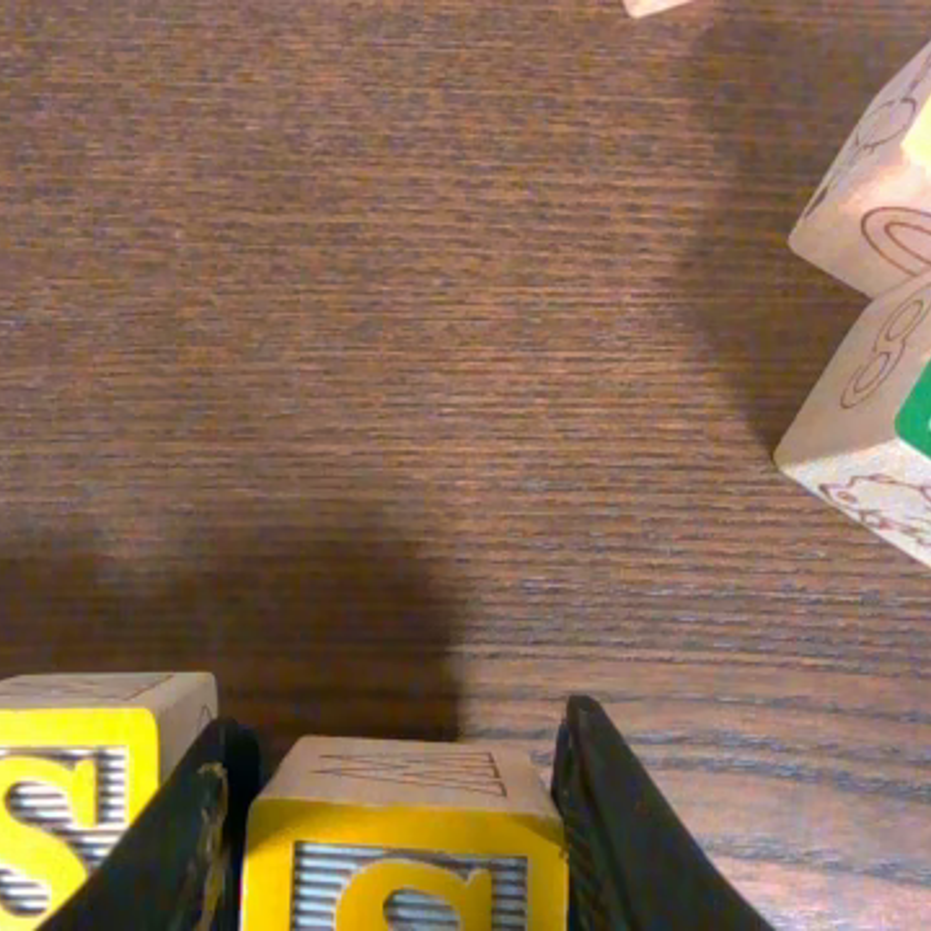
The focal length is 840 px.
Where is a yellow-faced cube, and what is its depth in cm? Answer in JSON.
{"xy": [402, 828], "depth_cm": 7.5}
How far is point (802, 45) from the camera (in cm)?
13.1
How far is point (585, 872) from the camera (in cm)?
6.3
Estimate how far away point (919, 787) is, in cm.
11.7
